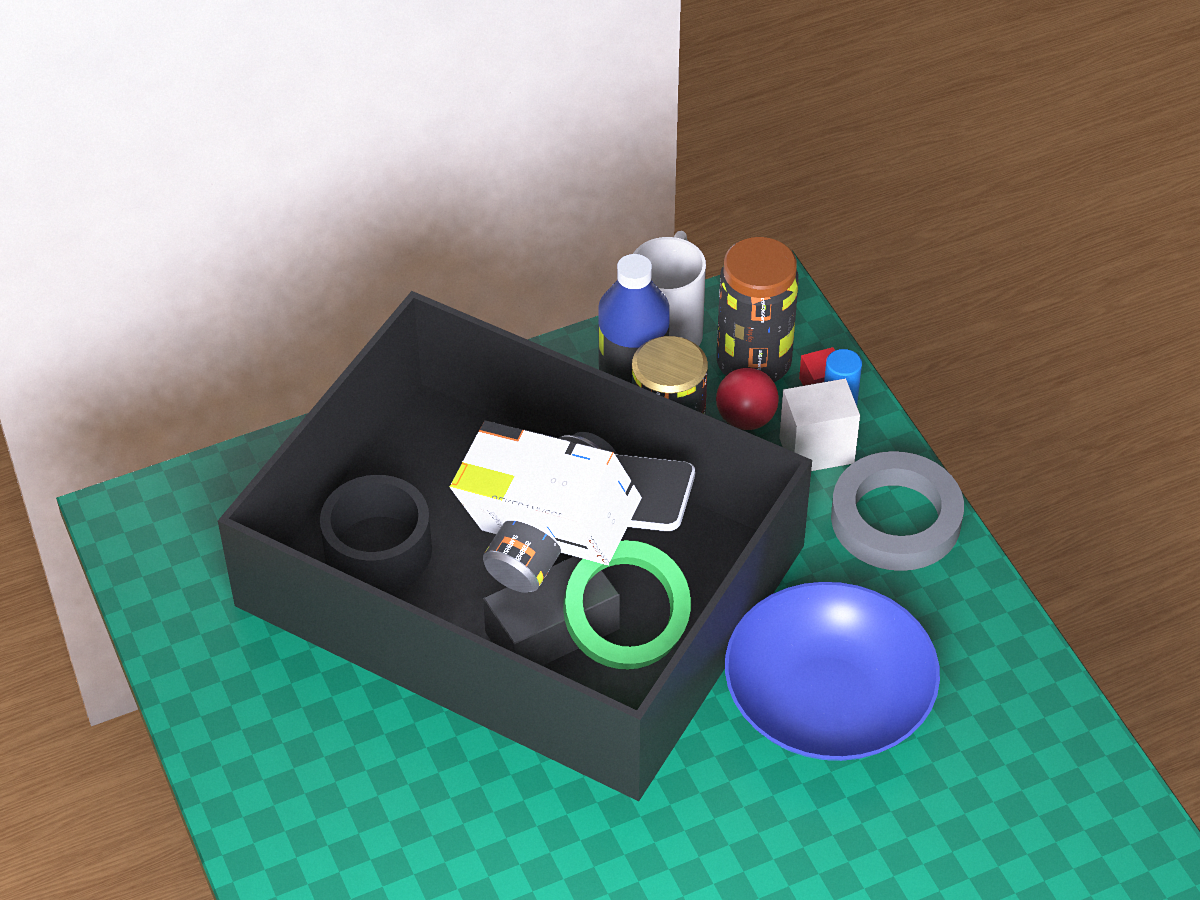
Which of these is closer to the viewer: the point at [976, 492] or the point at [713, 715]? -> point at [713, 715]
Does the point at [1055, 695] lie beyond 4.5 m of the camera? Answer yes or no. -> no
Can you tell how much farther the camera is from the point at [357, 279] than from the block seen at [820, 423]? In m, please. Just the number. -> 0.41
